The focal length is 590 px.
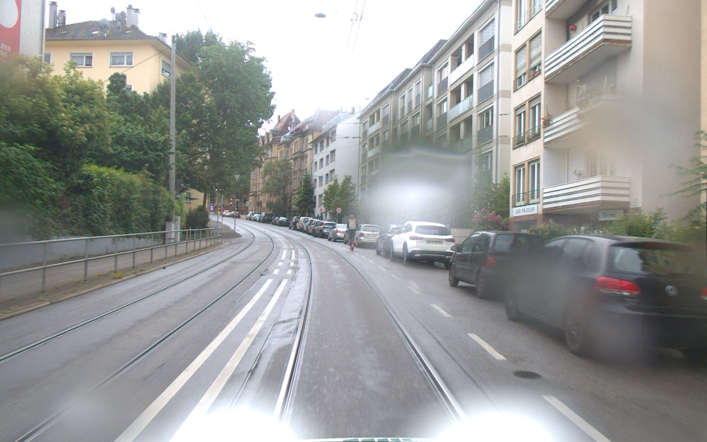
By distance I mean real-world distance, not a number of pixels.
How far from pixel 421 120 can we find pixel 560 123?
31.3 m

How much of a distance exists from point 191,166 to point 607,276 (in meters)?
48.1

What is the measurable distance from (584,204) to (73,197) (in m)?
18.1

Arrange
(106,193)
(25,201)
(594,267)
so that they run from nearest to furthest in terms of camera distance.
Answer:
(594,267)
(25,201)
(106,193)

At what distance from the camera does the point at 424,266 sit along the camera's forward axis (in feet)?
69.2

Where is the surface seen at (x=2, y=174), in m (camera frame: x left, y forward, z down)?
(8.43, 14.06, -0.97)

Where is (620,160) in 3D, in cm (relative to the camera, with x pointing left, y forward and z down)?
(-961, 2187, -198)

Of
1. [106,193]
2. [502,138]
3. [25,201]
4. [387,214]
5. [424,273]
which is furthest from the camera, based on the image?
[387,214]

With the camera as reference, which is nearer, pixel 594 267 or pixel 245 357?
pixel 245 357

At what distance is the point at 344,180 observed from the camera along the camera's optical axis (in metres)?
71.0

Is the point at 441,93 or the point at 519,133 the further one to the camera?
the point at 441,93

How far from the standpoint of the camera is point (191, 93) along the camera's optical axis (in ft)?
173

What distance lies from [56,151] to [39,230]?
301cm

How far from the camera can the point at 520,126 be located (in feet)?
97.8

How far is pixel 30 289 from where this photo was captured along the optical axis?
11805mm

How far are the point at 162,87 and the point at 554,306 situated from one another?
4982 cm

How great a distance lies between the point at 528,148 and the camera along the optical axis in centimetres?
2781

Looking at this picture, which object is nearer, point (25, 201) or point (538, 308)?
point (538, 308)

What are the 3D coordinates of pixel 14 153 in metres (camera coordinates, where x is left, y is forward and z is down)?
(8.52, 14.69, -1.49)

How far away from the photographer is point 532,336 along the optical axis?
8337 millimetres

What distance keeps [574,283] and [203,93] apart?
5009cm

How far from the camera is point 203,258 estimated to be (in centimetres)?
2237

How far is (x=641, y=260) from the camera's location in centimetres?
752
